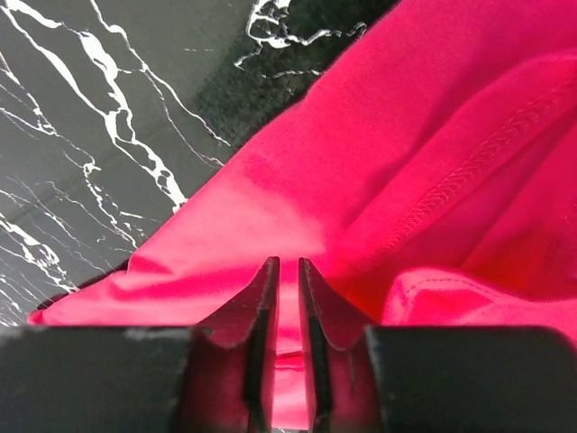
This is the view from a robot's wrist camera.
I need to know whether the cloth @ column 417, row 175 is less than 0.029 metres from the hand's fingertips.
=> no
